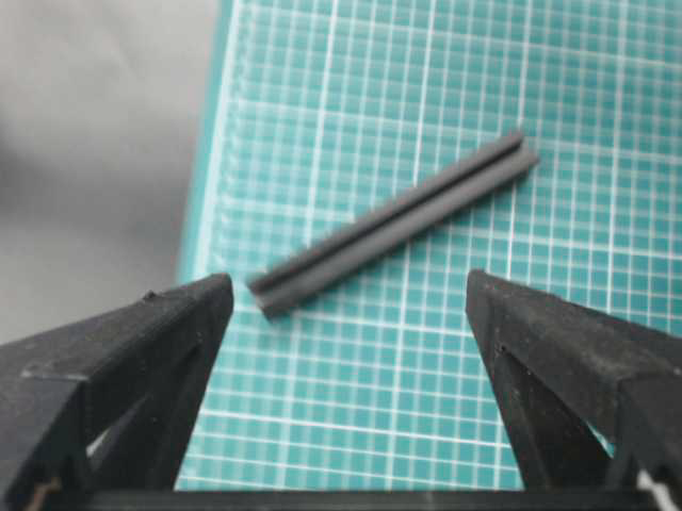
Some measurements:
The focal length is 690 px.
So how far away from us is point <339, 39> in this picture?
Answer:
About 0.327m.
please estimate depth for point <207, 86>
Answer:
About 0.328m.
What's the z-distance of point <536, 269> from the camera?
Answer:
About 0.319m.
